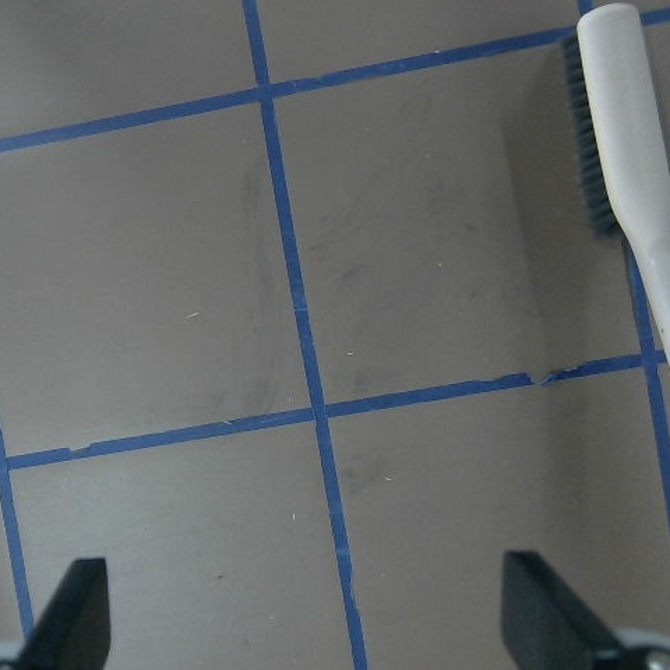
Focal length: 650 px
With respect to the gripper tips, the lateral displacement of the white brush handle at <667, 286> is 24cm right.
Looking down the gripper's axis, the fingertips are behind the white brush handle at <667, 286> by 25cm.
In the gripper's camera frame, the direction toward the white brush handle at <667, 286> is up.
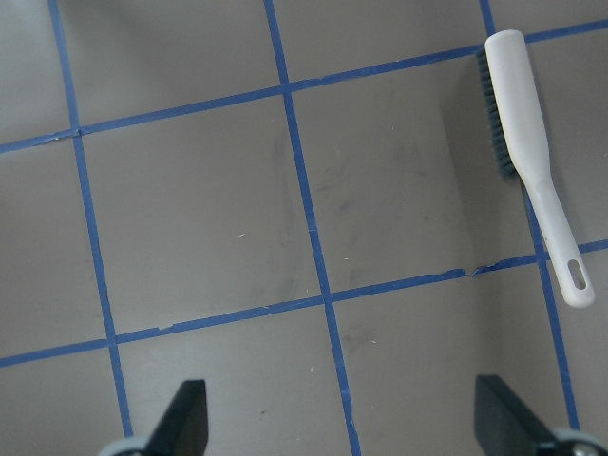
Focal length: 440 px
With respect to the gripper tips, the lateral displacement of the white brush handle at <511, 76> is 19cm right.
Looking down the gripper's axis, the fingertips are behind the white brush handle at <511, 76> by 29cm.
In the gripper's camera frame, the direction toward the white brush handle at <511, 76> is up.
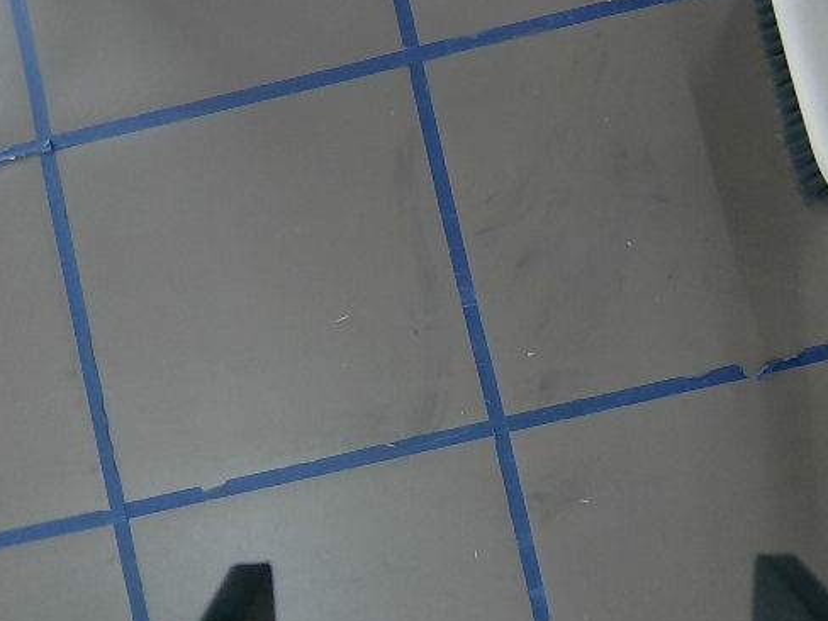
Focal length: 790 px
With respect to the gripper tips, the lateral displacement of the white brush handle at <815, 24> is 19cm right.
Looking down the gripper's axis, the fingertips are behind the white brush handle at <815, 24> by 30cm.
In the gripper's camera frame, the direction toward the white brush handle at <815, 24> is up.
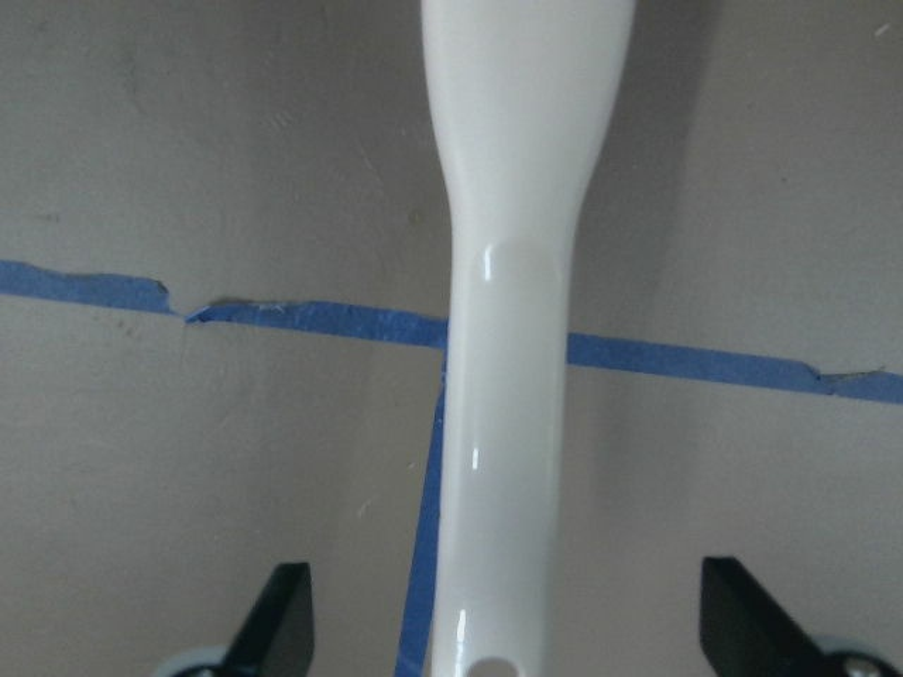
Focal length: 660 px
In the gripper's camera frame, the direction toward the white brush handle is up.
